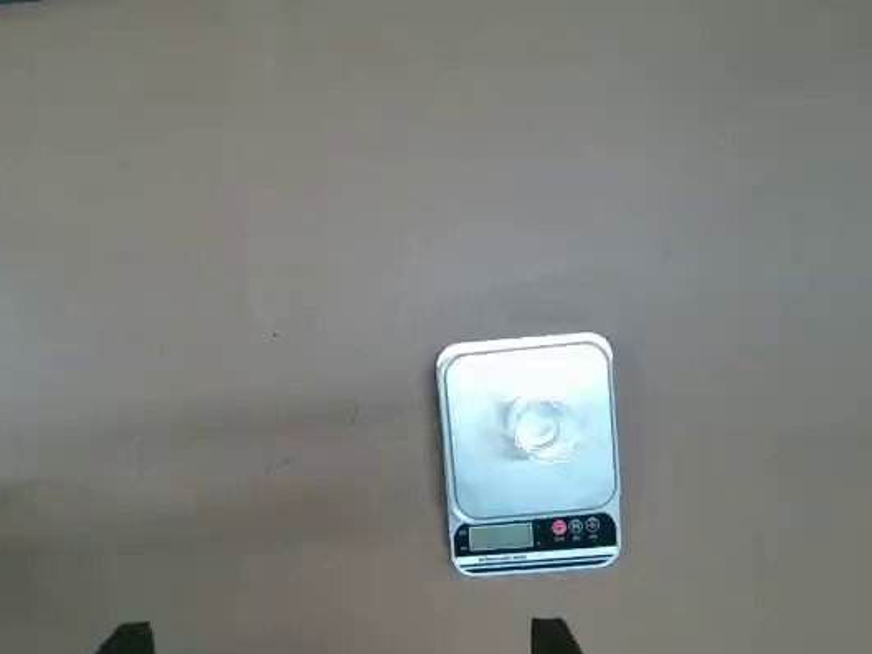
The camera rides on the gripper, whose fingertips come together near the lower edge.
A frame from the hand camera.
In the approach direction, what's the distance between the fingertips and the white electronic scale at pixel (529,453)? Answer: 37.4 cm
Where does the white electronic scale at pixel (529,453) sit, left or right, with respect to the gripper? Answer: right
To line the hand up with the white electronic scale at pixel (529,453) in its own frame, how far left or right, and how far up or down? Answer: right: 12.8 cm / down: 3.4 cm
